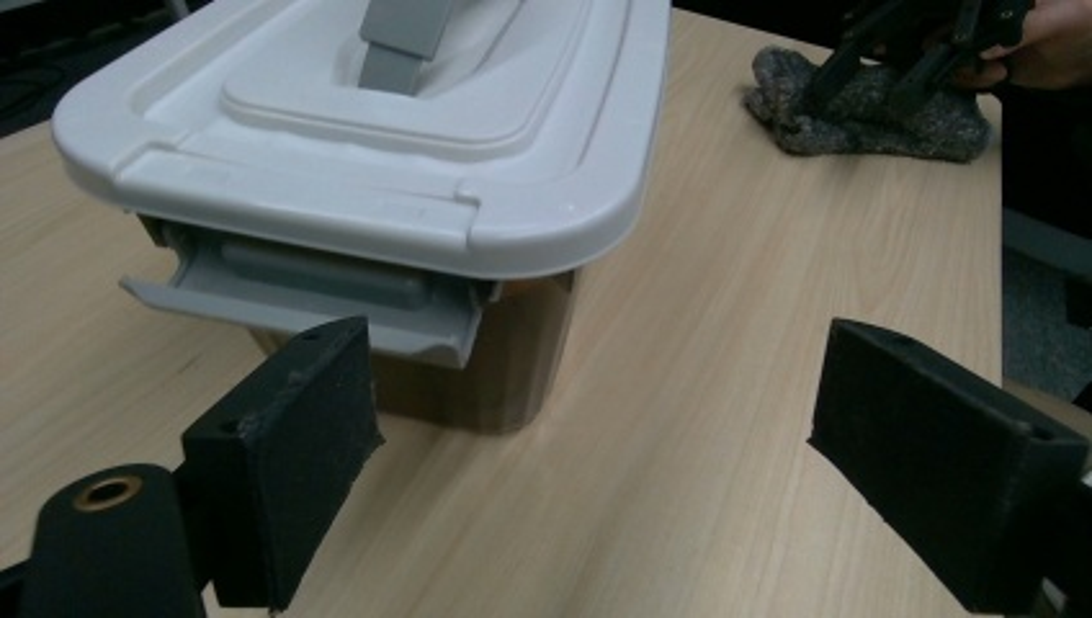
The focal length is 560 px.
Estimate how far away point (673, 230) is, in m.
0.35
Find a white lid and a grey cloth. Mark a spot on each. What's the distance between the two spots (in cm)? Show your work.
White lid: pixel (472, 178), depth ≈ 14.6 cm
Grey cloth: pixel (941, 132), depth ≈ 40.5 cm
Gap across the image ≈ 32.2 cm
Depth gap = 40.5 − 14.6 = 25.9 cm
Total distance = √(gap across the image² + depth gap²) = √(32.2² + 25.9²) = 41.3 cm
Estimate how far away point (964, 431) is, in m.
0.07
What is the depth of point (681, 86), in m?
0.48
